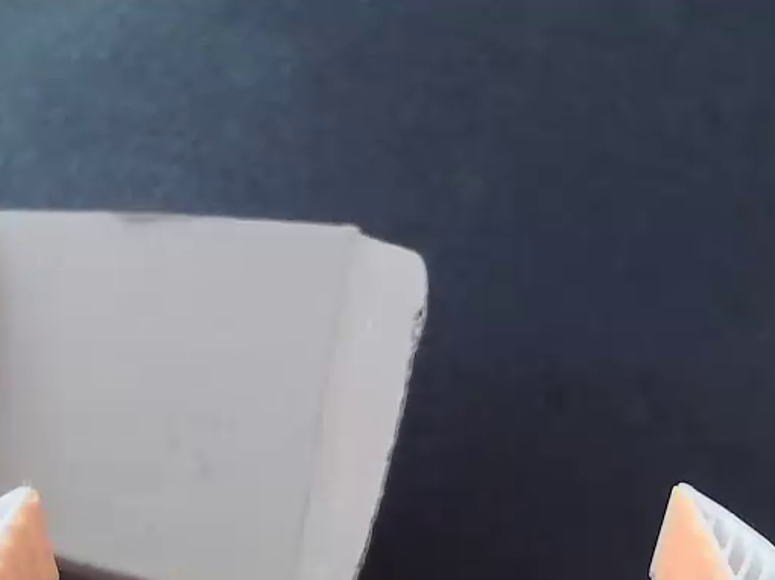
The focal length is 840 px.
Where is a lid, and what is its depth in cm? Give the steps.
Location: (189, 378)
Endpoints: (123, 573), (211, 219)
Size in pixels = √((211 − 123)² + (573 − 219)²) = 365 px
Physical size ≈ 12.5 cm
Depth = focal length × physical size ÷ size in pixels = 840 × 12.5 ÷ 365 = 28.8 cm
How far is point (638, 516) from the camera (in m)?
0.329
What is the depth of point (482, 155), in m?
0.426
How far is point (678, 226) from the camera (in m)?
0.386
